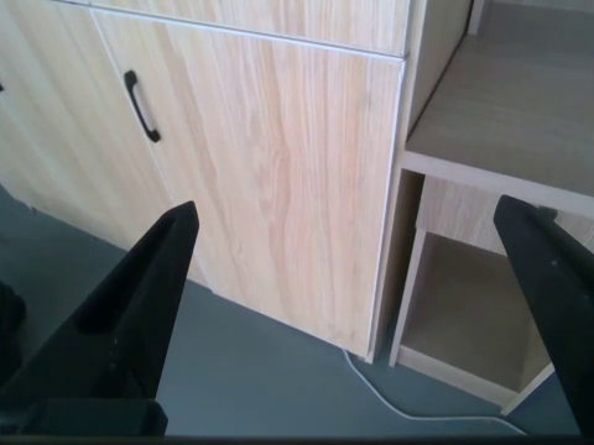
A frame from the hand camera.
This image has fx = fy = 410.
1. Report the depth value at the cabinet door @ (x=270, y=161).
0.600 metres
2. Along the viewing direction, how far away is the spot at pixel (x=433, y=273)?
1.008 metres
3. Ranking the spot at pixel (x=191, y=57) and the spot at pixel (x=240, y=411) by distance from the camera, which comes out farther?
the spot at pixel (x=240, y=411)
